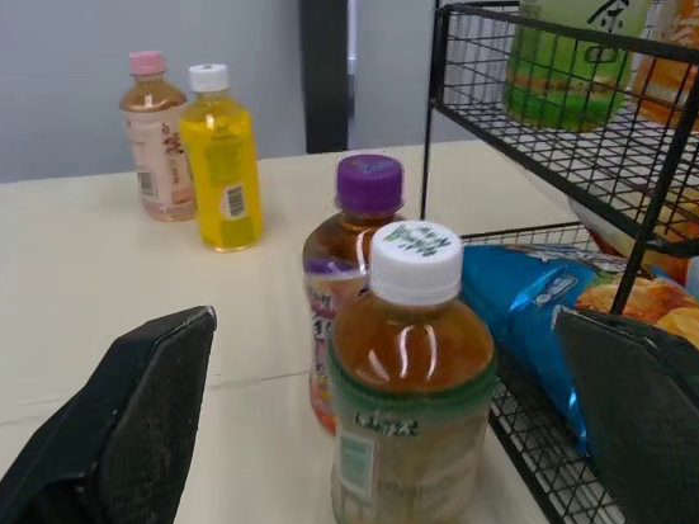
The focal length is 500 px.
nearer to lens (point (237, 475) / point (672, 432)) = point (672, 432)
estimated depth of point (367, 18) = 750 mm
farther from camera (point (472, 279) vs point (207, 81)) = point (207, 81)
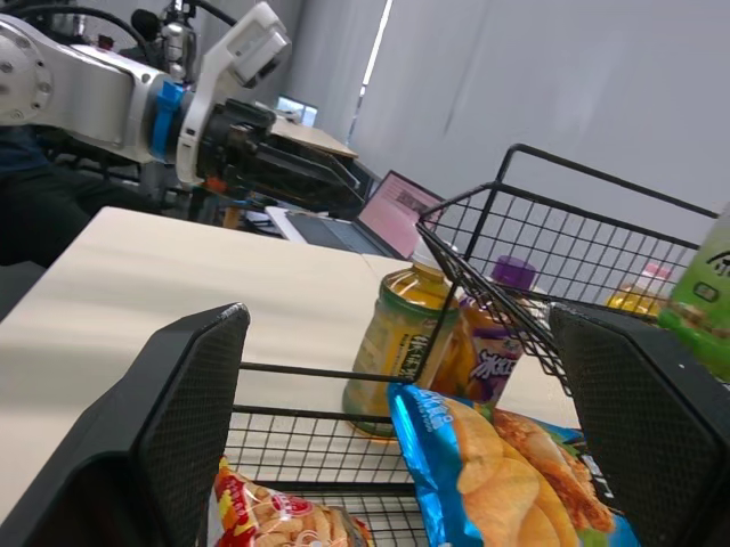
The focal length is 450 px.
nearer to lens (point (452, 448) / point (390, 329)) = point (452, 448)
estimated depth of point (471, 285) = 220 mm
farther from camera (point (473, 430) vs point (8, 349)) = point (8, 349)
